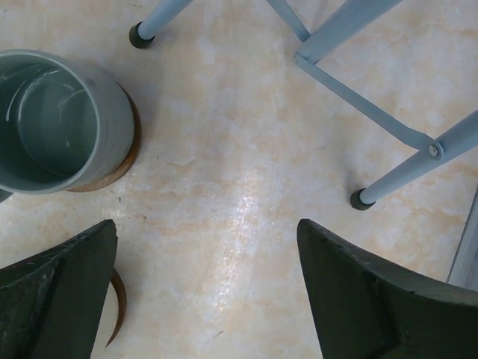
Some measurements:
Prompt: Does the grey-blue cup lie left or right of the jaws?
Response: left

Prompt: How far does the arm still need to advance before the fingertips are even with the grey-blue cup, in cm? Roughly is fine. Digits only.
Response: 14

